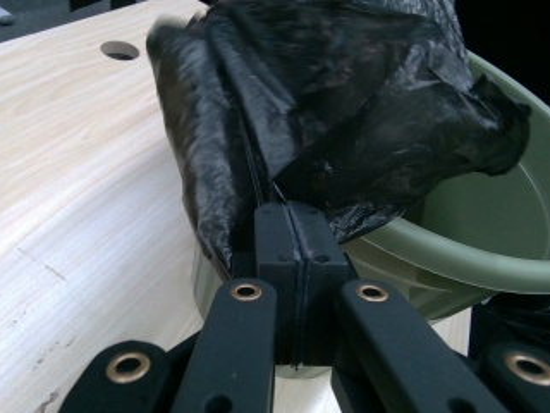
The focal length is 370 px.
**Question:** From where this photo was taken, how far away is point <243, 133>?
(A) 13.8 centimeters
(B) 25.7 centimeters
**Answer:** (A)

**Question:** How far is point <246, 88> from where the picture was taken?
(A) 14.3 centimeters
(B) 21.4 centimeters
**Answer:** (A)

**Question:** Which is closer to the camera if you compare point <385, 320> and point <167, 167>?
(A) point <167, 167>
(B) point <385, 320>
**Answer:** (B)

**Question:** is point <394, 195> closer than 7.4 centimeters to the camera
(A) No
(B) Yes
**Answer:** (A)

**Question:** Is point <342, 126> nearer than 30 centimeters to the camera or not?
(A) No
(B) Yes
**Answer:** (B)

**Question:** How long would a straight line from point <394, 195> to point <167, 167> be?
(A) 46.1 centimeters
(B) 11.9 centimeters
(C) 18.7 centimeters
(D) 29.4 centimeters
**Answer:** (D)

